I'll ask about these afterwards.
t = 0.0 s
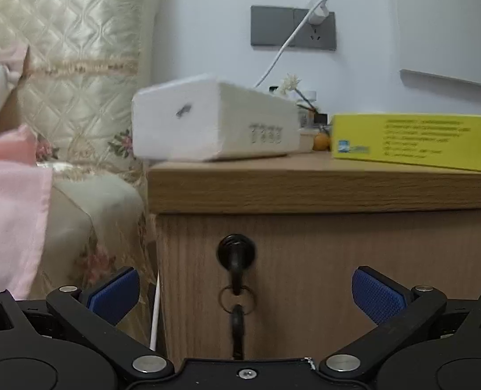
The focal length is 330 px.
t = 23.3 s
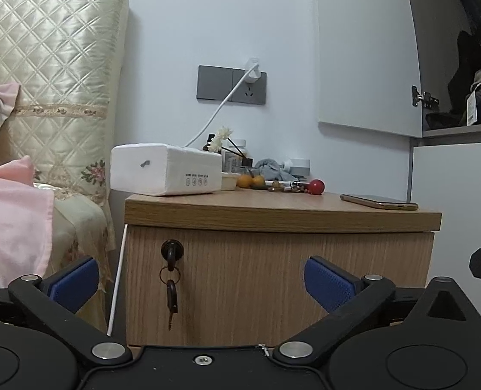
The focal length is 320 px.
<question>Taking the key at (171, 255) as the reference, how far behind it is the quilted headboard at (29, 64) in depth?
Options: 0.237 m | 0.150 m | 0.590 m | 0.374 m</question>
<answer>0.237 m</answer>
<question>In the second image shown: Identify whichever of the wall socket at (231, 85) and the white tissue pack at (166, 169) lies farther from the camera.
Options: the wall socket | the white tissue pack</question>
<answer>the wall socket</answer>
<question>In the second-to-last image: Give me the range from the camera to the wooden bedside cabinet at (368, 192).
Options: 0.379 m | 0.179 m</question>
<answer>0.179 m</answer>
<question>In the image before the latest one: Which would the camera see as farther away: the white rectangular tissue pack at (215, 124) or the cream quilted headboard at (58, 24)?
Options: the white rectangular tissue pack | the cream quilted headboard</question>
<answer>the cream quilted headboard</answer>
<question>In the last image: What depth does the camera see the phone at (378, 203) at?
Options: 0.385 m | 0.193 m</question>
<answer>0.385 m</answer>
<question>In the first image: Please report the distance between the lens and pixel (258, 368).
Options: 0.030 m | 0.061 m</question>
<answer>0.061 m</answer>
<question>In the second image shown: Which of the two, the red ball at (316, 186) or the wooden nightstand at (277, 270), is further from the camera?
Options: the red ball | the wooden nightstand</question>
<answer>the red ball</answer>
